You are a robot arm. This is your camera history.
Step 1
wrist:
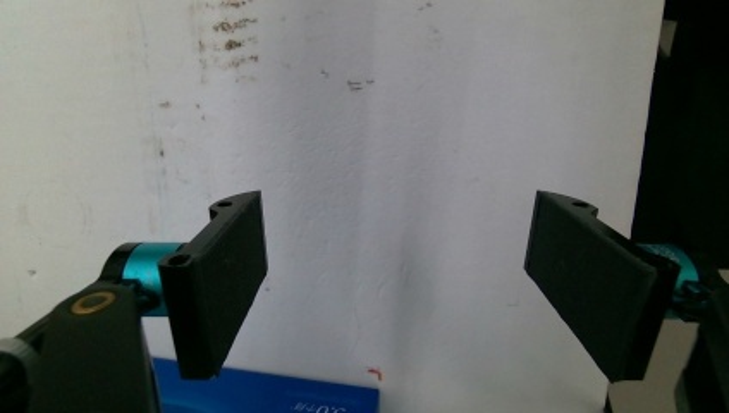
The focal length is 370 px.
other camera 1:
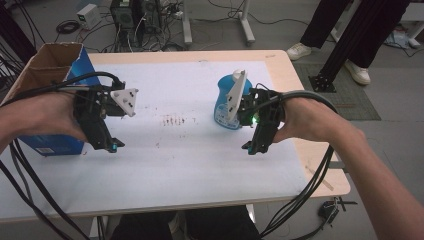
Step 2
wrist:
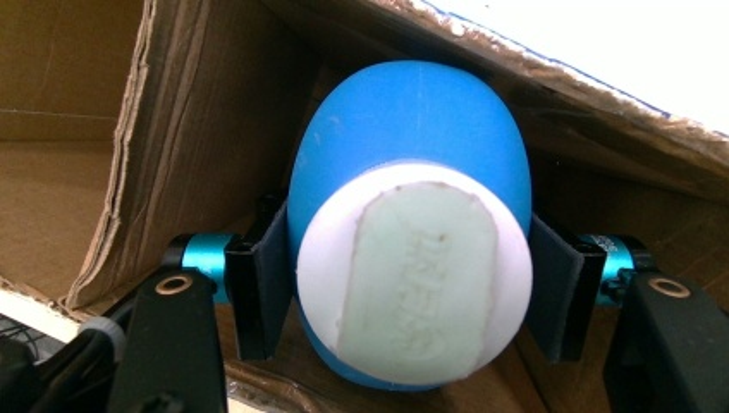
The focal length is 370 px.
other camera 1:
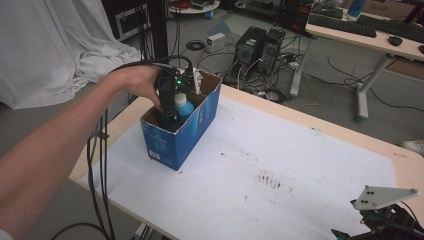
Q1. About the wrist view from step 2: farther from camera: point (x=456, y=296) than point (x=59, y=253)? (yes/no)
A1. no

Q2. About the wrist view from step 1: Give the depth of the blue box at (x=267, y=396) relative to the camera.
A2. 9.7 inches

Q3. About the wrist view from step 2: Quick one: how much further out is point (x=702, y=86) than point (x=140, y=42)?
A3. 5.2 inches

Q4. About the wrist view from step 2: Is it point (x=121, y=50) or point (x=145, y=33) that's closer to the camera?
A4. point (x=145, y=33)

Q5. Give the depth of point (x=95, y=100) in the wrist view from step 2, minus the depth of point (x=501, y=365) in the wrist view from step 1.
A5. -1.6 inches

